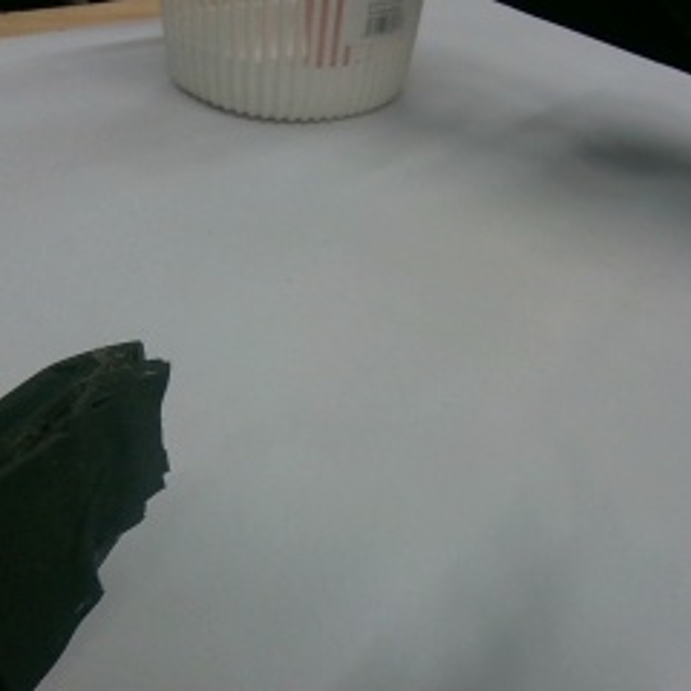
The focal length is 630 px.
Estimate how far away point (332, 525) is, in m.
0.170
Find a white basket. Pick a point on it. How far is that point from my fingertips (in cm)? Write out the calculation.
Where the fingertips would meet: at (456, 387), depth ≈ 11.4 cm
White basket: at (277, 59), depth ≈ 31.7 cm
Forward = object depth − fingertip depth = 31.7 − 11.4 = 20.3 cm
Right of the fingertips ≈ -7.4 cm
Down from the fingertips ≈ -15.4 cm
Distance = √(forward² + right² + down²) = √(20.3² + (-7.4)² + (-15.4)²) = 26.5 cm
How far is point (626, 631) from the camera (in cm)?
16.2
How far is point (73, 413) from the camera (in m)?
0.069
